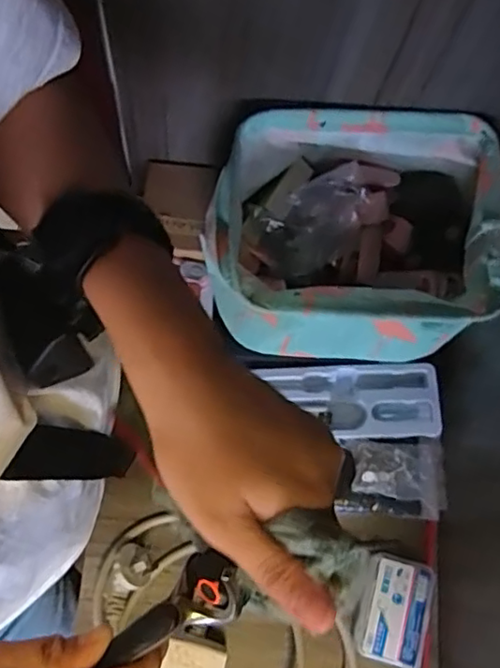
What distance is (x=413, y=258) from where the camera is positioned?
0.531 metres

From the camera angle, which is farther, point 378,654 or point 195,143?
point 195,143

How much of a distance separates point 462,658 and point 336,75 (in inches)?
17.70

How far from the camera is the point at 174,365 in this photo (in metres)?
0.247

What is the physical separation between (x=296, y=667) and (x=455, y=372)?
0.904 ft

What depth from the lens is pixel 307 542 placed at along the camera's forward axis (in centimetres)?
21.7

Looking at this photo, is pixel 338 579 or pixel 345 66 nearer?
pixel 338 579

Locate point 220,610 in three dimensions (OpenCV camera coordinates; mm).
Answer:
(-12, 111, 236)

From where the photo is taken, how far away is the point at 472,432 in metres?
0.506

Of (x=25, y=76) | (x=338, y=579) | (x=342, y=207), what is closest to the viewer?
(x=338, y=579)

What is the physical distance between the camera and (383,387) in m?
0.526

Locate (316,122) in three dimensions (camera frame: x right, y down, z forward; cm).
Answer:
(5.0, -16.2, 48.2)

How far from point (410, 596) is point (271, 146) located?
1.244 feet

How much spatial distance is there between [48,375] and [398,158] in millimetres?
351

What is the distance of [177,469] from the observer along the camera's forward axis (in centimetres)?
23.8

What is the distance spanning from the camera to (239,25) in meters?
0.415

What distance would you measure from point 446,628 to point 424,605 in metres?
0.029

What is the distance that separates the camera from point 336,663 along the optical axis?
0.486 metres

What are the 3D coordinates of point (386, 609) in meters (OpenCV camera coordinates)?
(0.108, 0.220, 0.477)

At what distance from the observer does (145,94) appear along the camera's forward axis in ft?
1.563

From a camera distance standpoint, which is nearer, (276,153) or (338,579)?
(338,579)

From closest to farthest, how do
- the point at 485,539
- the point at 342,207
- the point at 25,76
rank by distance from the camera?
the point at 25,76 → the point at 485,539 → the point at 342,207

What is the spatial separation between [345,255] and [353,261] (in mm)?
14
